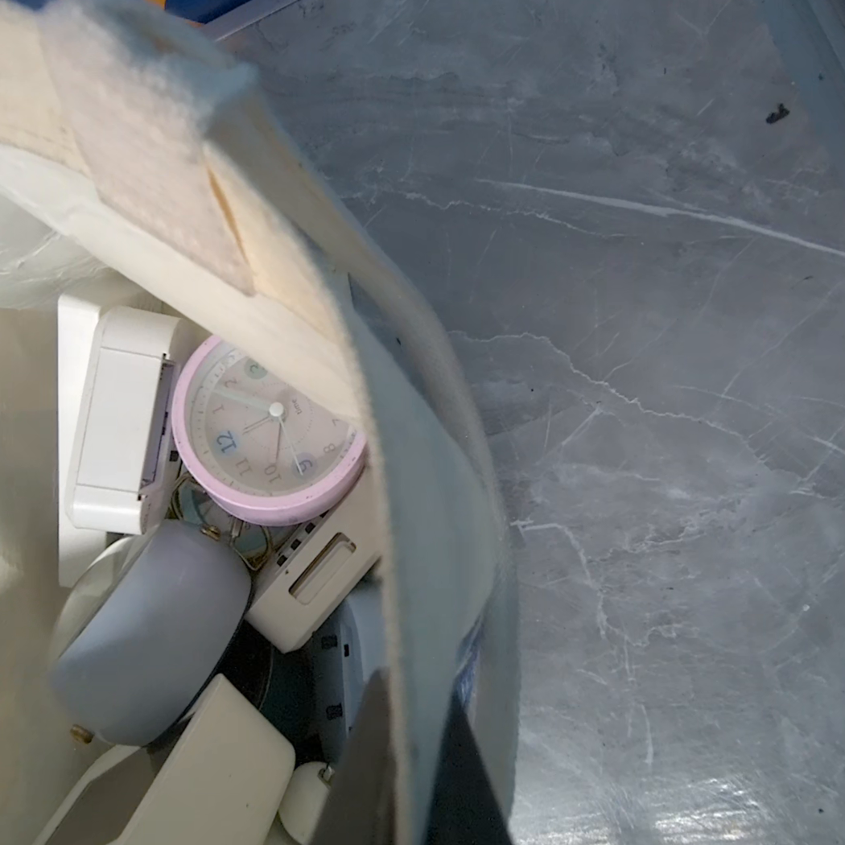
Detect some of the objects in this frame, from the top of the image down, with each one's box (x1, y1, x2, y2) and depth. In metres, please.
- white plastic device: [56, 276, 162, 587]; 0.230 m
- white plastic device: [65, 307, 204, 534]; 0.226 m
- pink round alarm clock: [171, 336, 365, 526]; 0.240 m
- white plastic device: [245, 468, 383, 653]; 0.240 m

